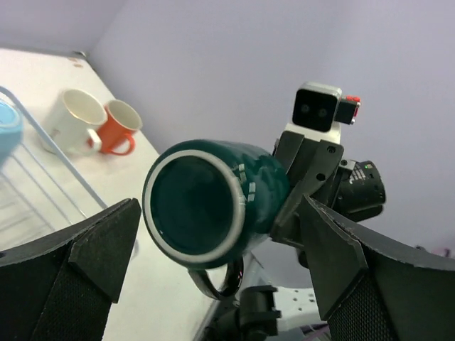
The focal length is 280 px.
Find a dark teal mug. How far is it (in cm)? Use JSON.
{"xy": [214, 195], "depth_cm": 15.8}
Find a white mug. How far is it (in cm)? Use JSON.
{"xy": [75, 131], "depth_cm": 47.9}
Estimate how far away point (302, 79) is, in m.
0.675
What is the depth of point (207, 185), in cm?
16.0
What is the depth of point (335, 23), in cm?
62.2
